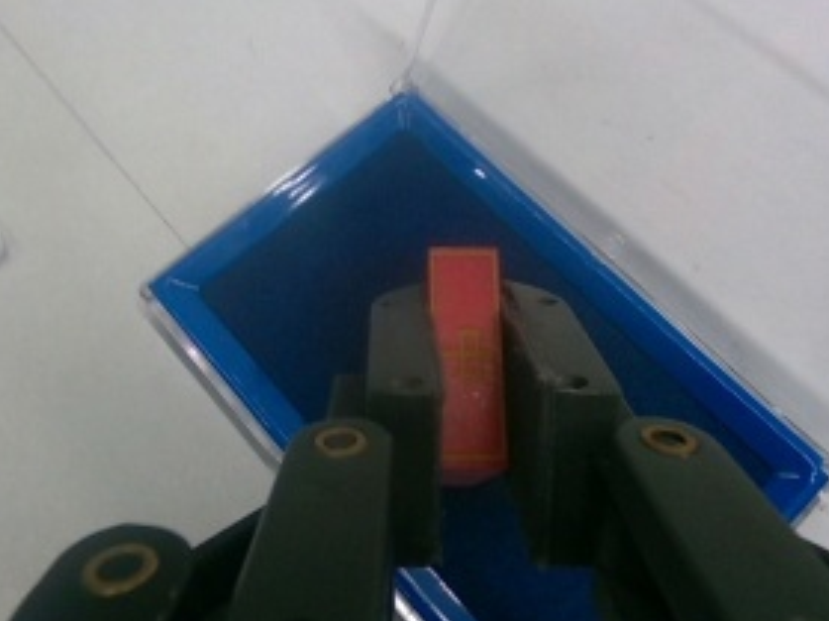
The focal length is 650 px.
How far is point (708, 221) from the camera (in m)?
0.172
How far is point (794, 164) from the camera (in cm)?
17.8
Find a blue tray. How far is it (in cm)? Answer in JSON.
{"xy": [259, 301], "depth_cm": 15.0}
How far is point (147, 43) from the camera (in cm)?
19.7
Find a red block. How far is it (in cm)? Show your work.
Pixel: (465, 280)
Endpoints: (463, 247), (471, 481)
Size in the image = sqrt((471 - 463)^2 + (481 - 247)^2) = 234 px
Physical size: about 3.6 cm
Depth = focal length * physical size / size in the image = 650 * 3.6 / 234 = 10.0 cm
